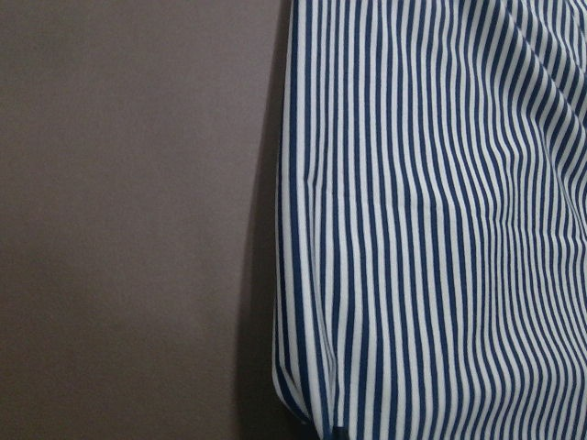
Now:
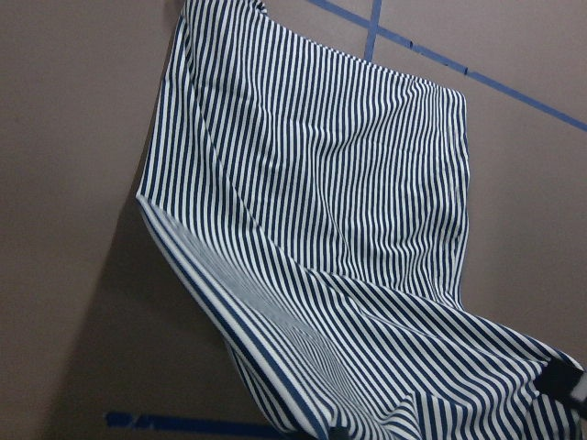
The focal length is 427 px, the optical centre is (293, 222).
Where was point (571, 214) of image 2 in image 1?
out of view
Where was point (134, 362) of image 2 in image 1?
out of view
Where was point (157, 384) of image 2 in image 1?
out of view
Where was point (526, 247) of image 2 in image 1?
out of view
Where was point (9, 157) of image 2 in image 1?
out of view
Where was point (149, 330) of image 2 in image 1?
out of view
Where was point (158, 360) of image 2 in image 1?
out of view
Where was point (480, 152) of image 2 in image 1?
out of view
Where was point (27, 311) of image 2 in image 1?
out of view
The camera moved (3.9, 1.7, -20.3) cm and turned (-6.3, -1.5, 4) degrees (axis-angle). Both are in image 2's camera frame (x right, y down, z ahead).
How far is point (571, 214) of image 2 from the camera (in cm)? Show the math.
Same point in image 1: out of view, so can't triangulate
Depth by eye: about 52.7 cm
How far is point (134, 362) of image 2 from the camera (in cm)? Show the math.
Same point in image 1: out of view, so can't triangulate
Depth by eye: about 32.9 cm
